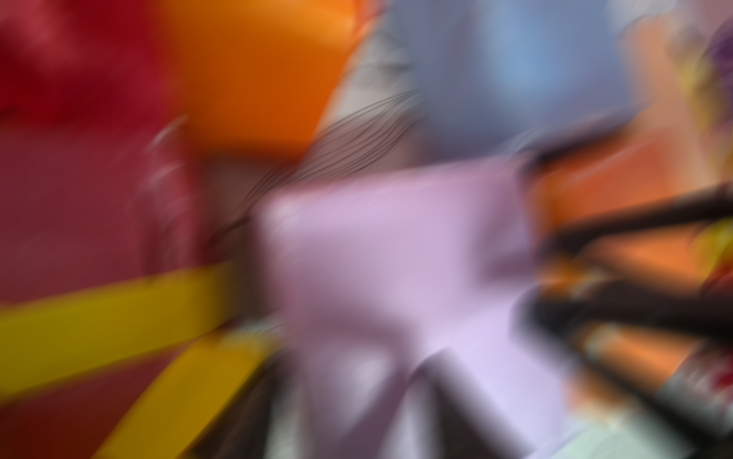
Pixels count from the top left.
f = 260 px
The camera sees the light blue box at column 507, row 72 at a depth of 5.2 inches.
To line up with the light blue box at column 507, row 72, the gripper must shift right.
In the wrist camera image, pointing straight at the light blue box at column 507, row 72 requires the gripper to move up.
